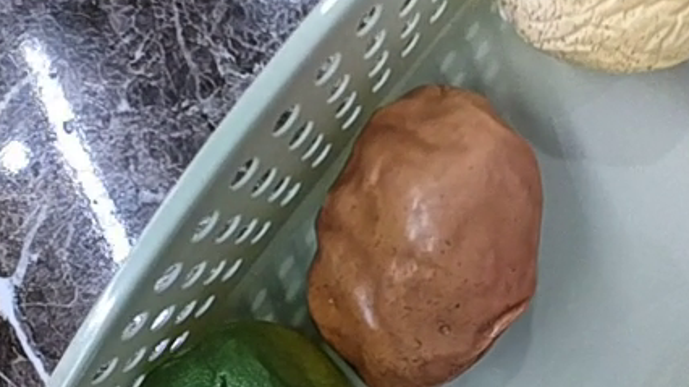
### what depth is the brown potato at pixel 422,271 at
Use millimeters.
129 millimeters

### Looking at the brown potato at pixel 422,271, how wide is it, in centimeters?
7 centimeters

